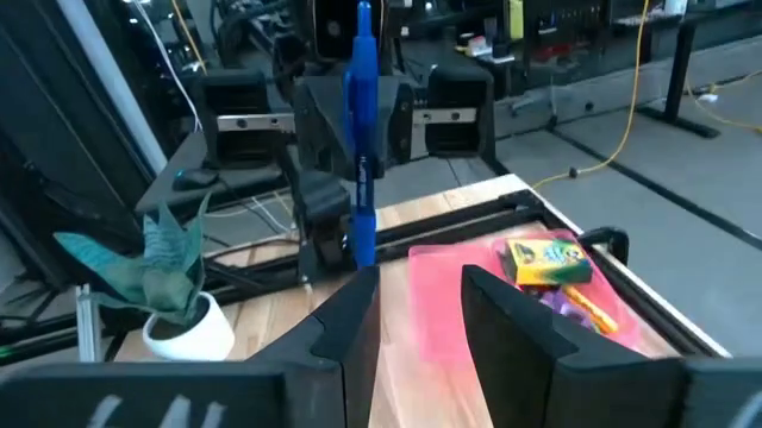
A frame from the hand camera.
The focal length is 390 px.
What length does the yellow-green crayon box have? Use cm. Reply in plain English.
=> About 11.2 cm, I think.
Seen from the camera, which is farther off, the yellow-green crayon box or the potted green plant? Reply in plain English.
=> That's the yellow-green crayon box.
